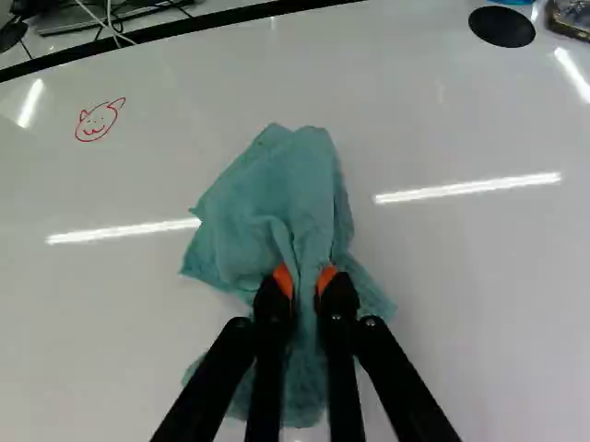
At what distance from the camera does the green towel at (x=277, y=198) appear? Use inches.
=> Approximately 6.3 in.
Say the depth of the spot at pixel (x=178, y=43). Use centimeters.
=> Approximately 32.7 cm.
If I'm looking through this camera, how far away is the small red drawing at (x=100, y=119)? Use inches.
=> Approximately 11.6 in.
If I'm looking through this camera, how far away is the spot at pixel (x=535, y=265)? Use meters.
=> Approximately 0.196 m.
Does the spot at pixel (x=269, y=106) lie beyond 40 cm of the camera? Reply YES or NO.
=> NO.
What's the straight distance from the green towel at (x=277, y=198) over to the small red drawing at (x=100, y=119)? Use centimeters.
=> Approximately 31.7 cm.
